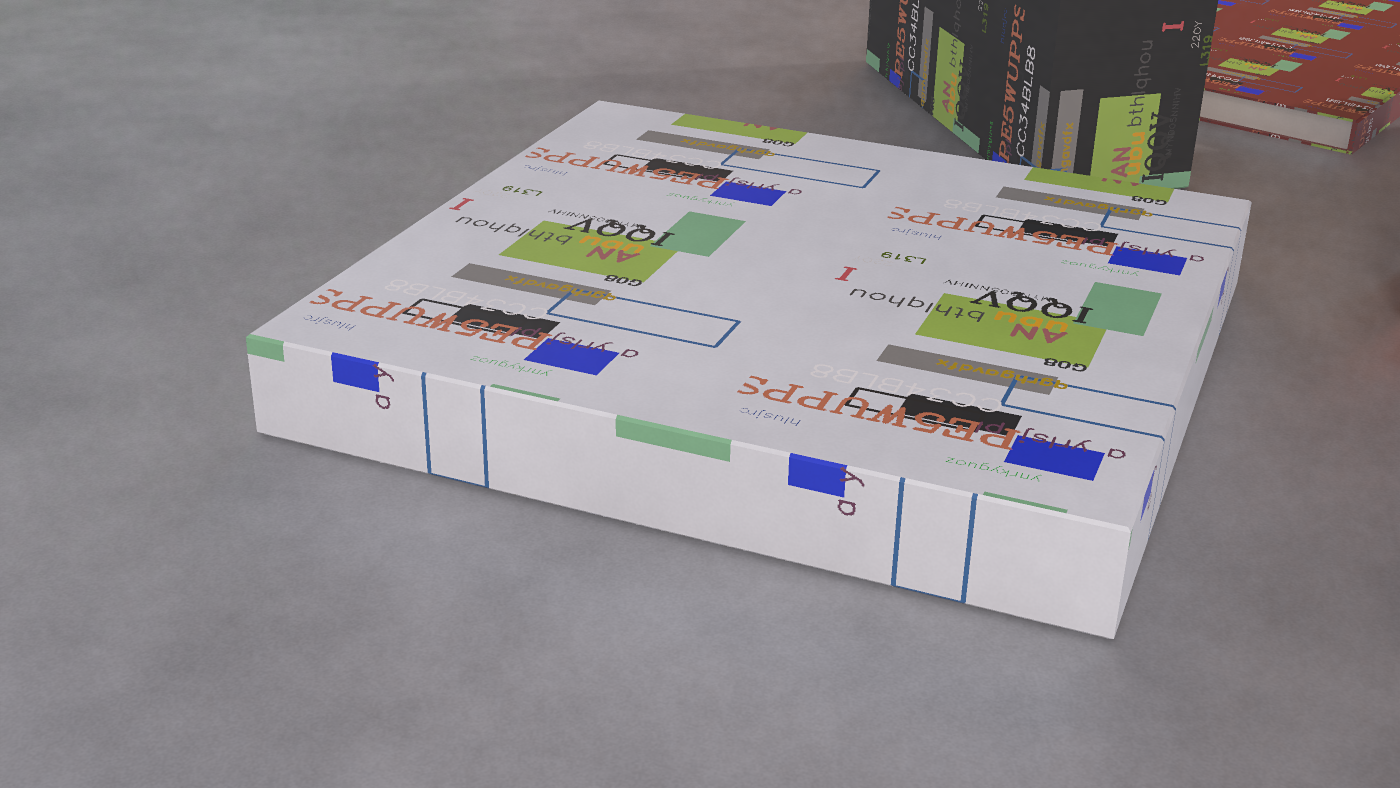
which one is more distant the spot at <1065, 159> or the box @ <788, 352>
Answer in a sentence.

The spot at <1065, 159> is further away.

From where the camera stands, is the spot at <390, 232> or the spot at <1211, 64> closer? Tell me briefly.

Looks like the spot at <390, 232>.

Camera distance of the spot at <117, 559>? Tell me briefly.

38.8 centimetres from the camera.

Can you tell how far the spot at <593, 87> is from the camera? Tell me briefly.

69.1 centimetres.

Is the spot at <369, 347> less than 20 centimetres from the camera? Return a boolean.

False

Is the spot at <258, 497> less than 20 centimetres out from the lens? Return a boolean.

False

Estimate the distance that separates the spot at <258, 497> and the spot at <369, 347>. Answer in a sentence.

I get 4.5 centimetres.

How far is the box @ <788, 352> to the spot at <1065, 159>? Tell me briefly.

20.3 centimetres or so.

